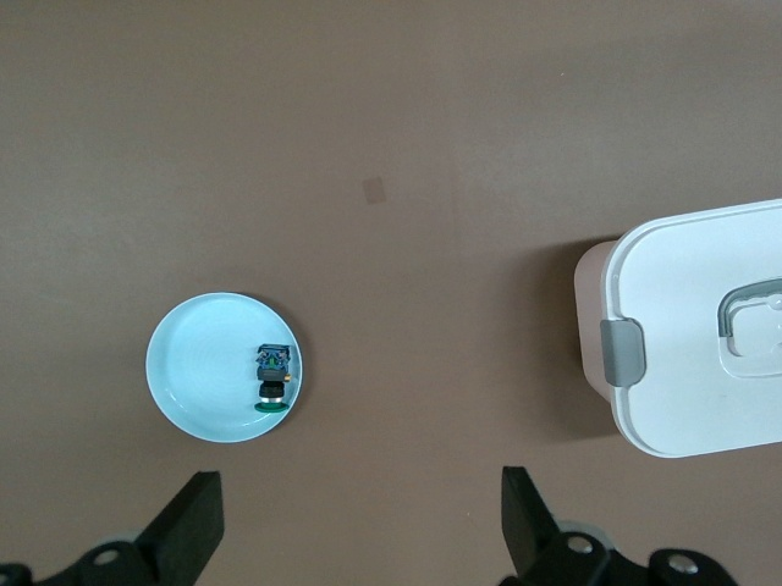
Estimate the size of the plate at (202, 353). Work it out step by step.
Actual size ≈ 18.5 cm
Edges: (147, 368), (302, 368)
Size in the image = 302 - 147 = 155 px
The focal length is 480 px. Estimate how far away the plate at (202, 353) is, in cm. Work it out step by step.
Depth = focal length * actual size / size in the image = 480 * 18.5 / 155 = 57.3 cm
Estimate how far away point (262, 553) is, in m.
0.61
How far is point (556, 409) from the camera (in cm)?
61.1
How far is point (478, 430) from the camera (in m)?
0.61
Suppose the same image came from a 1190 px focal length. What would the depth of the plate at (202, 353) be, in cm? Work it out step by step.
Depth = focal length * actual size / size in the image = 1190 * 18.5 / 155 = 142.0 cm
